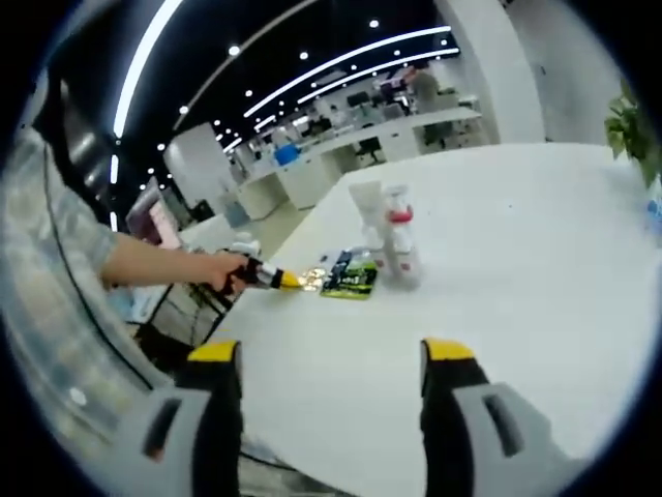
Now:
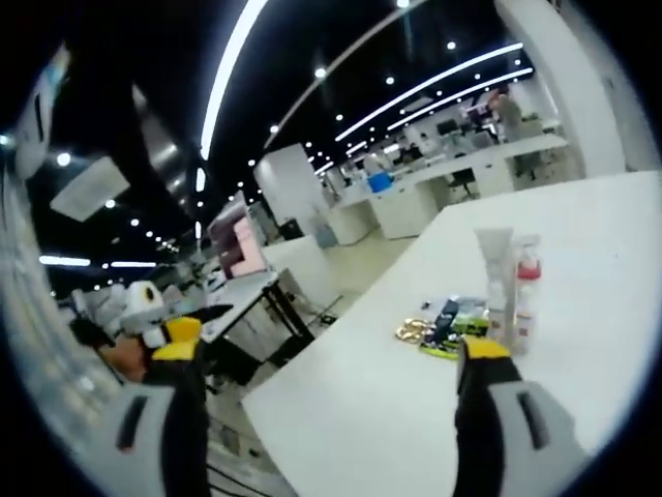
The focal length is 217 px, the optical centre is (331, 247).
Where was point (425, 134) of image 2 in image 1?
[335, 106]
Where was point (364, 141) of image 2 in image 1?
[273, 115]
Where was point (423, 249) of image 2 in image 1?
[322, 212]
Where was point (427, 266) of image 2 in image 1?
[325, 226]
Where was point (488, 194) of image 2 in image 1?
[393, 160]
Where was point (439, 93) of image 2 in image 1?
[353, 67]
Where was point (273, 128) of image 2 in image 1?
[183, 109]
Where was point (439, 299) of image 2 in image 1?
[335, 252]
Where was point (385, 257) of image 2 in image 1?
[295, 227]
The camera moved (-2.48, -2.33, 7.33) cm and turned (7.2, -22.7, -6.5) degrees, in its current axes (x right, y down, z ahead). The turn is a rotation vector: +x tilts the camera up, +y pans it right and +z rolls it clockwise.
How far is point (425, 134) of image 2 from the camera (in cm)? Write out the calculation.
Match in image 1: (335, 106)
Lens distortion: too large to triangulate
Depth ≈ 493.4 cm
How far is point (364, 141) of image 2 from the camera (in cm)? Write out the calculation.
Match in image 1: (273, 115)
Lens distortion: too large to triangulate
Depth ≈ 550.3 cm
